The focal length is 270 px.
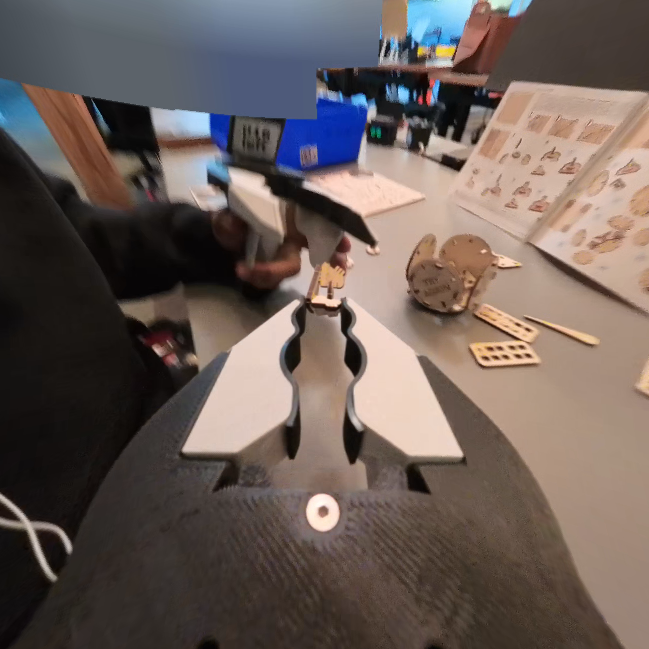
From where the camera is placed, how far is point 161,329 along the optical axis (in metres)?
0.348

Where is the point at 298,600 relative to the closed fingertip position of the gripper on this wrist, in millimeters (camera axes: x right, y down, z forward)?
(-4, 55, -112)

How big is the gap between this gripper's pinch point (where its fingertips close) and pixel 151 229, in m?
0.234

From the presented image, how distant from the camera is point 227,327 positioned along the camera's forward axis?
0.864ft

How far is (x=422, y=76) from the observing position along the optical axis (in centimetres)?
207.5

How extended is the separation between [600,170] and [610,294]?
147 millimetres

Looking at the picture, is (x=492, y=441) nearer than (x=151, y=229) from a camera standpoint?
Yes

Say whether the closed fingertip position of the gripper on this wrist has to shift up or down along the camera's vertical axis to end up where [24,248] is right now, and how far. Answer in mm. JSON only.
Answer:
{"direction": "up", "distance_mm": 38}

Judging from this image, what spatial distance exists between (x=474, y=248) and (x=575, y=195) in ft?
0.630

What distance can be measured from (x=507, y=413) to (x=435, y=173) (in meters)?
0.551

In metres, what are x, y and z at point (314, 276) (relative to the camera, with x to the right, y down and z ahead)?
(-0.006, -0.026, 0.146)

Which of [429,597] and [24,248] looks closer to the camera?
[429,597]

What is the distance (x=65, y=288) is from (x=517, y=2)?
273.77 inches

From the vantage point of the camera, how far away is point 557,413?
20.7 centimetres

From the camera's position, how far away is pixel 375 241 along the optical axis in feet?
0.556

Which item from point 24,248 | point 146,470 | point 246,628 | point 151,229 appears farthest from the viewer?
point 151,229

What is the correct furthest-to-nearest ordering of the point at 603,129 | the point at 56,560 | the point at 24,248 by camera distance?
the point at 603,129, the point at 24,248, the point at 56,560

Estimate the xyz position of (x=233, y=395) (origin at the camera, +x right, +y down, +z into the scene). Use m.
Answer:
(-0.026, 0.020, 0.078)

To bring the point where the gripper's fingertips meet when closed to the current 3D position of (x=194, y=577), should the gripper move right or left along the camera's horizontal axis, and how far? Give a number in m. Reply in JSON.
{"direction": "left", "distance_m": 0.020}

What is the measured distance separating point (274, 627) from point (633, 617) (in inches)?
8.33

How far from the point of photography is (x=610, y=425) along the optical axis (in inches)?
7.88

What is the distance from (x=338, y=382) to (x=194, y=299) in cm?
18.0

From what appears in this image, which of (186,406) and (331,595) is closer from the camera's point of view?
(331,595)

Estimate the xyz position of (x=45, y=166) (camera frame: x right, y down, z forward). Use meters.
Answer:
(-2.643, -1.500, 2.579)

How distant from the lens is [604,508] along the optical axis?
0.539 feet

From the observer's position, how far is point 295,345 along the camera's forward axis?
4.15 inches

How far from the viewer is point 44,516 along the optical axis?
0.156 metres
